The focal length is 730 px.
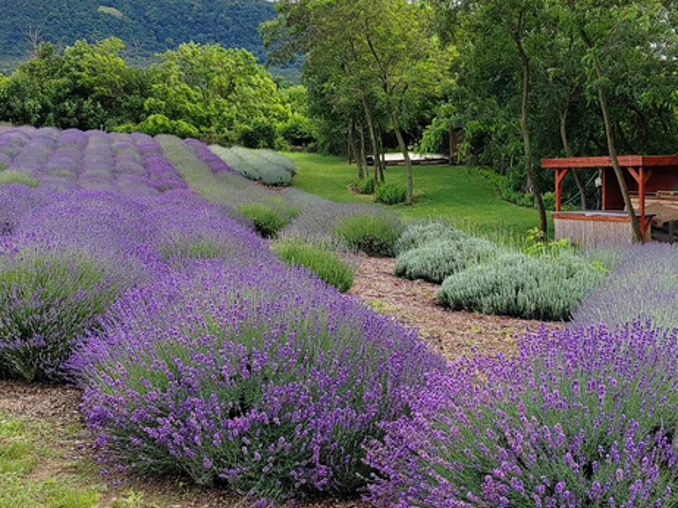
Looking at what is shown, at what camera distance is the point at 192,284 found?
16.2 feet

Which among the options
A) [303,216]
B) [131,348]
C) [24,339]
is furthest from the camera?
[303,216]

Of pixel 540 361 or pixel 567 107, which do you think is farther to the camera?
pixel 567 107

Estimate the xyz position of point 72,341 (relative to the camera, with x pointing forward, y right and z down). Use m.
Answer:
(5.16, -1.79, 0.60)

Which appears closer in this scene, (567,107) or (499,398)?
(499,398)

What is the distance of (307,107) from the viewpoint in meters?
43.5

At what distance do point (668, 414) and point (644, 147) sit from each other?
23.6 meters

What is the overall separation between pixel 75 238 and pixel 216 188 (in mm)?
9573

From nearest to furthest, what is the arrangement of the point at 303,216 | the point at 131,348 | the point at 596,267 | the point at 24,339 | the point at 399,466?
the point at 399,466 → the point at 131,348 → the point at 24,339 → the point at 596,267 → the point at 303,216

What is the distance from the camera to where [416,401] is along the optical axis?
3.68m

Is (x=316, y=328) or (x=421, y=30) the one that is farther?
(x=421, y=30)

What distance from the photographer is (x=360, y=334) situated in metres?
4.19

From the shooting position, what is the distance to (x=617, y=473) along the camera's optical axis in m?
2.58

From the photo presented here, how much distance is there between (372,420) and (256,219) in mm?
9178

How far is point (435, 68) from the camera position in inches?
1011

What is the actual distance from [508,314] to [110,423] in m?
5.12

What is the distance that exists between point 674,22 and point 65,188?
11.0 meters

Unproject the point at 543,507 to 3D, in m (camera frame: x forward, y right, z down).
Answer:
(2.58, 0.75, 0.92)

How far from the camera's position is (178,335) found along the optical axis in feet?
13.1

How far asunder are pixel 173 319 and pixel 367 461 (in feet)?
5.26

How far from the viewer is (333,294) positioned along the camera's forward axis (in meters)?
5.04

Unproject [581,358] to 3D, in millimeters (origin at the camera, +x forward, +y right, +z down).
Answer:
(3223, 1104, 475)

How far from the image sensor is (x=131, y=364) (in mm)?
3967
